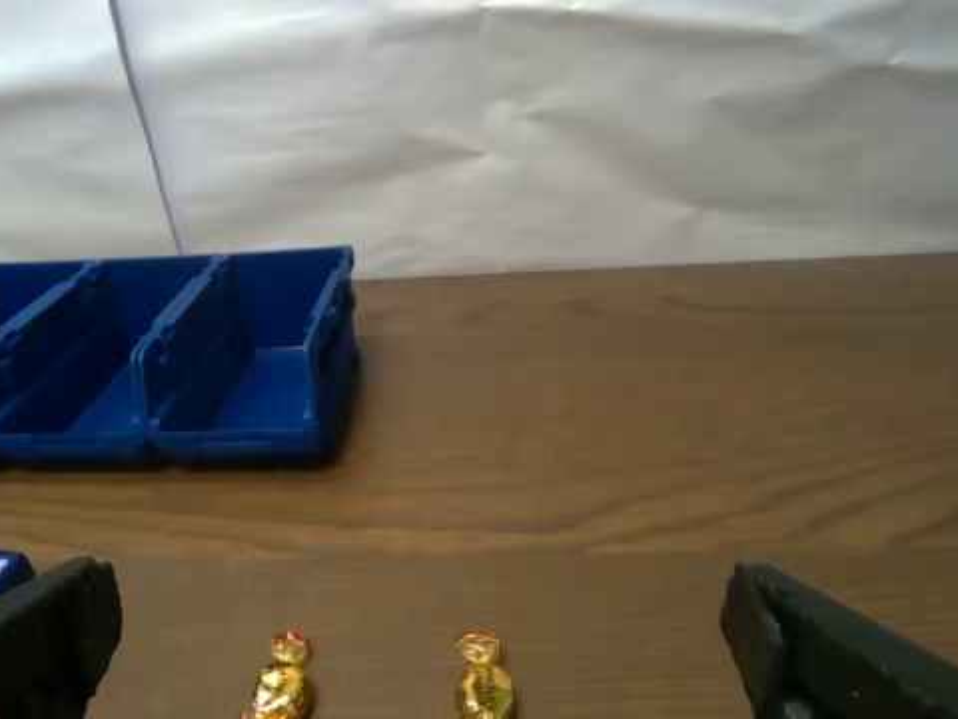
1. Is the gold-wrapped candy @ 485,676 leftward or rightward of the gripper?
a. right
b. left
a
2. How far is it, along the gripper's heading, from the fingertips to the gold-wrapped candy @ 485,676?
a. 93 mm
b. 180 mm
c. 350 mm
a
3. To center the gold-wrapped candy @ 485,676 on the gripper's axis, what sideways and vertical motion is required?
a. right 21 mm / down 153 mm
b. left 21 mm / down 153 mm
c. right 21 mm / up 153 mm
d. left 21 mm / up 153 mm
a
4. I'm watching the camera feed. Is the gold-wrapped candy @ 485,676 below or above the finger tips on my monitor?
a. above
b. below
b
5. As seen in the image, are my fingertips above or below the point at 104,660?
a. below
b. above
b
